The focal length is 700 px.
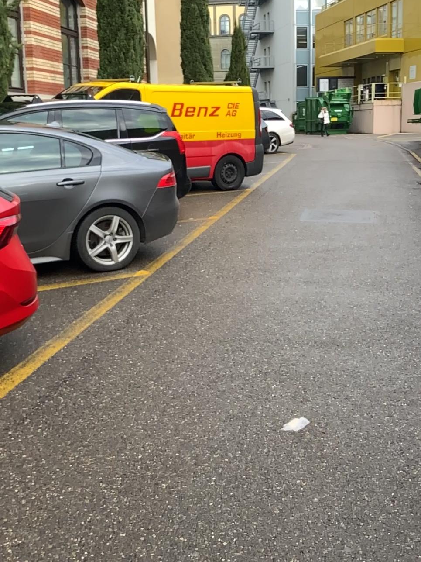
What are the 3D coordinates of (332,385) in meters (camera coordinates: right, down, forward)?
(0.68, 0.58, 3.93)

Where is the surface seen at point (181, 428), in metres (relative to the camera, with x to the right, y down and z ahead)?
(-0.14, 0.71, 3.46)

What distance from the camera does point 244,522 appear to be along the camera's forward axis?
8.83 feet

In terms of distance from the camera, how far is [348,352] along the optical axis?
14.4ft

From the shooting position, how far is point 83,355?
4.43 meters

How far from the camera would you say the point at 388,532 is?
2.62 metres

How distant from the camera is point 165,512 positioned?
2.77m

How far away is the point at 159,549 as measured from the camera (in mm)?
2556

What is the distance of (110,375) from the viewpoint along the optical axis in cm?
412

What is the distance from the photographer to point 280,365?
4.23 m

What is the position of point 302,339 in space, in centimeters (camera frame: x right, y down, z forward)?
(61, 39, 464)

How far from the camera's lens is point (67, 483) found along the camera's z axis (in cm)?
299
